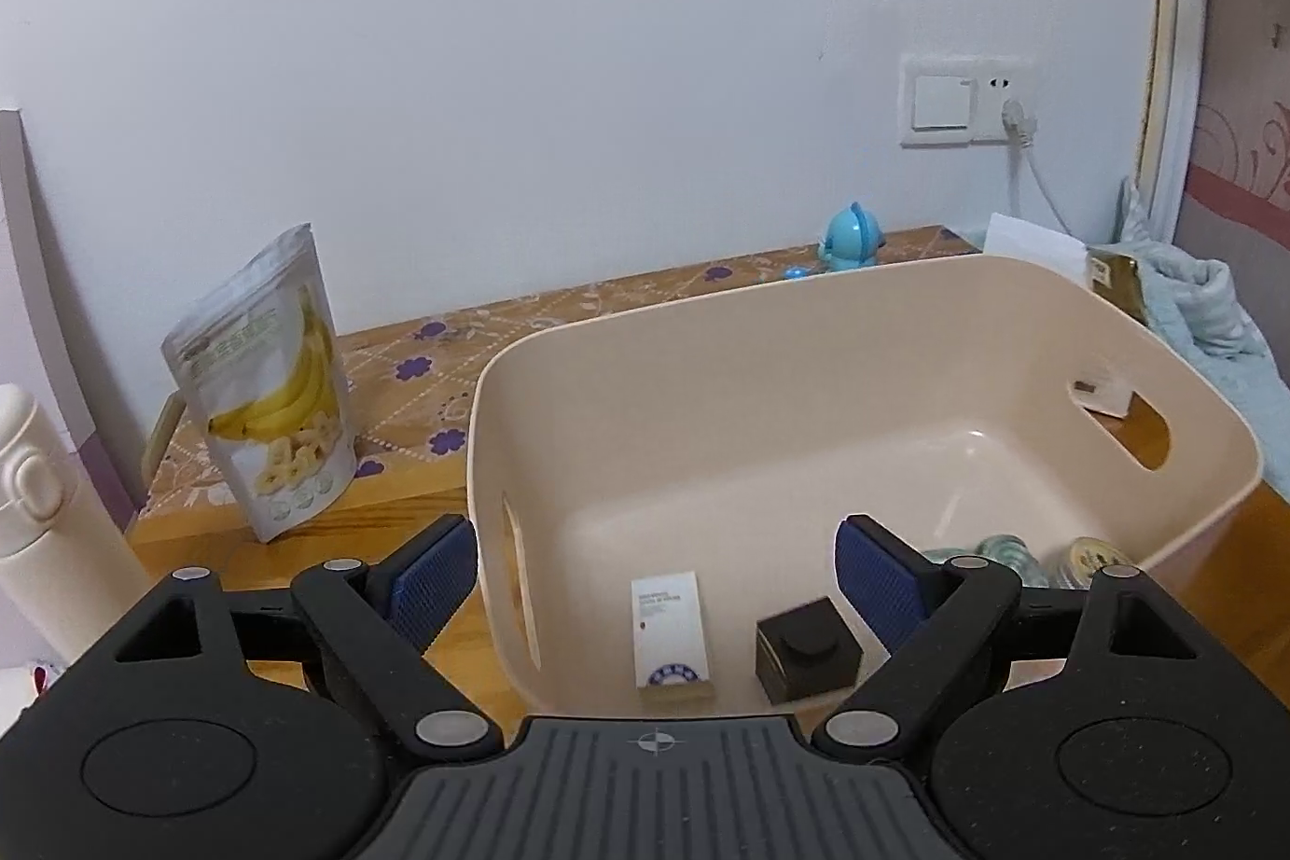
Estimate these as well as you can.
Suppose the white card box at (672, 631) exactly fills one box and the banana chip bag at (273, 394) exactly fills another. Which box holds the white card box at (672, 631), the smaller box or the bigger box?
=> the smaller box
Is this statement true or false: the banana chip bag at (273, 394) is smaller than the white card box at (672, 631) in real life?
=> false
